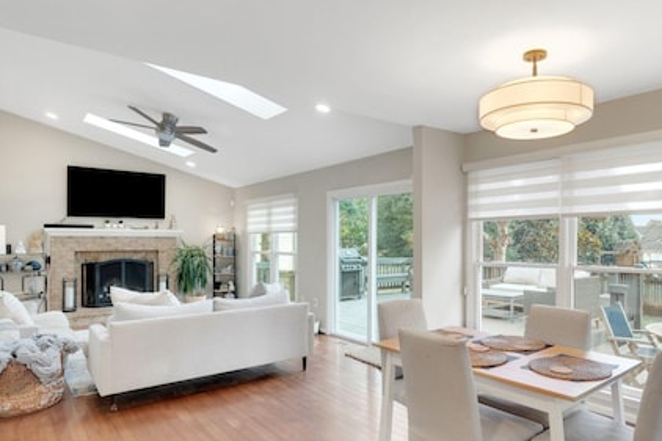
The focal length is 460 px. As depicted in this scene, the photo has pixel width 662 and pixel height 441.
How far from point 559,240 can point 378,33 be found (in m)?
2.32

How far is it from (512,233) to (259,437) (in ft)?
9.05

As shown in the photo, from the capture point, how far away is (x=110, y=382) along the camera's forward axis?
12.6ft

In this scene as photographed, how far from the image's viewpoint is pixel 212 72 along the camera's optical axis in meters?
3.53

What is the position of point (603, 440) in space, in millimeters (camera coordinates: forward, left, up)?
(1863, -1219, -984)

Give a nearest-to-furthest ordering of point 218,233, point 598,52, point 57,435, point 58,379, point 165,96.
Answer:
point 598,52 → point 57,435 → point 58,379 → point 165,96 → point 218,233

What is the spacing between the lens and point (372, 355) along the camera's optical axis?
5.24 m

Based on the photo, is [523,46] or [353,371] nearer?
[523,46]

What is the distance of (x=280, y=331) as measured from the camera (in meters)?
4.66

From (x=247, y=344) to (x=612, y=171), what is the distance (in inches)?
140

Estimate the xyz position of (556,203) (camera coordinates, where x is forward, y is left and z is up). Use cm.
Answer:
(367, -192, 15)

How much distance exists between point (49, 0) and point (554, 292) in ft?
13.0

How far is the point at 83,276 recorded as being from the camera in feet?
26.7

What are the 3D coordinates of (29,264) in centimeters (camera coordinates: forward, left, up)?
(764, 455, -70)

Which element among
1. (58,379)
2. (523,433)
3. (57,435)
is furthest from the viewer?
(58,379)

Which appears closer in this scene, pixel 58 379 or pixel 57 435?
pixel 57 435

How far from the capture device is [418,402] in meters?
2.15

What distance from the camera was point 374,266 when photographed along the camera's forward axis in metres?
5.90

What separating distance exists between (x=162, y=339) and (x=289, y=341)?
48.4 inches

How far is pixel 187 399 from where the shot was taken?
4114mm

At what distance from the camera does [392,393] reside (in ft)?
8.92

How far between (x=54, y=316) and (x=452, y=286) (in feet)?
15.9

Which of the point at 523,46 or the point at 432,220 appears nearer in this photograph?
the point at 523,46
